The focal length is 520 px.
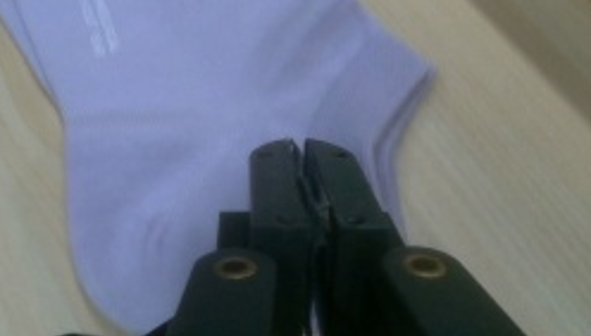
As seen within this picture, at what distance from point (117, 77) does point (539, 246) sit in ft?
0.363

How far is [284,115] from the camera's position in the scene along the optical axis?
0.117 m

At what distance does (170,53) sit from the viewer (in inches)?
5.17

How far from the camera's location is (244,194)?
106 mm

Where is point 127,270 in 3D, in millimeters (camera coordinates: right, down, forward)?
(-33, 20, 99)

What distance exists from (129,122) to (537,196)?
0.101 meters

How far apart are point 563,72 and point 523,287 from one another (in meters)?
0.063

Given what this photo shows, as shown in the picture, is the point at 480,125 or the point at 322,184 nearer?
the point at 322,184

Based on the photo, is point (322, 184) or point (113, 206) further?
point (113, 206)

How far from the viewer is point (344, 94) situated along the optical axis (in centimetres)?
12.1

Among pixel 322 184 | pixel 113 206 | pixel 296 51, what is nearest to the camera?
pixel 322 184

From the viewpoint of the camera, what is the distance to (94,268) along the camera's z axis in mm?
106

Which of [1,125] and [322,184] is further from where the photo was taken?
[1,125]

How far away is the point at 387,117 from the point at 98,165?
67 millimetres

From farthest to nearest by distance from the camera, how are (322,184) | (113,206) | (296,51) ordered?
(296,51), (113,206), (322,184)

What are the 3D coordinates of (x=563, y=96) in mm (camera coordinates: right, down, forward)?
(72, -20, 146)

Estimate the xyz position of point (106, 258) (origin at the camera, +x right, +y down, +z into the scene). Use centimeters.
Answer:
(-3.8, 1.8, 10.2)

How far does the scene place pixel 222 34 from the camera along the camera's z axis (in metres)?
0.135

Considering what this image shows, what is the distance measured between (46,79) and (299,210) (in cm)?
9.6

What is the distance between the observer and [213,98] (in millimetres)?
120

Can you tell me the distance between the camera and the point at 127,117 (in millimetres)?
118

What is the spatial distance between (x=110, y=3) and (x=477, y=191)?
0.368 ft

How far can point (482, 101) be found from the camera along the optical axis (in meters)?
0.144
